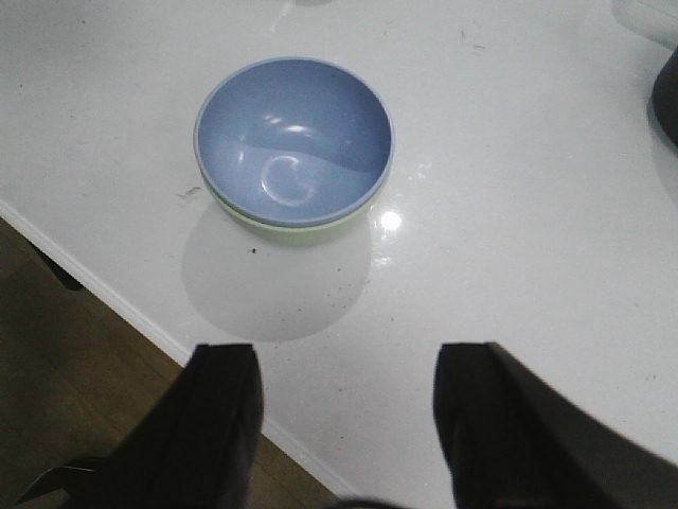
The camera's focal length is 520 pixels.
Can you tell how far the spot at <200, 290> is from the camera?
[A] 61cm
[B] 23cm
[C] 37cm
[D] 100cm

C

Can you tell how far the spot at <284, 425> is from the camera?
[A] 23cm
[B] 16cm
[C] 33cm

C

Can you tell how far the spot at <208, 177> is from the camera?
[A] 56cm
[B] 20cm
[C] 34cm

C

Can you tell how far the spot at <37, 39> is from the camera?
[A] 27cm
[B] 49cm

B

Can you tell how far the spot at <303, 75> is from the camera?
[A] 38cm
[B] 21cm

A

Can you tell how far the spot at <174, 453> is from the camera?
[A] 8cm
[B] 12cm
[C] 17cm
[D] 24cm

A

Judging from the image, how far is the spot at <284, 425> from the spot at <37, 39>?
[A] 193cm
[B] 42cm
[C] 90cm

B

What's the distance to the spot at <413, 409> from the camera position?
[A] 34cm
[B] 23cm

A

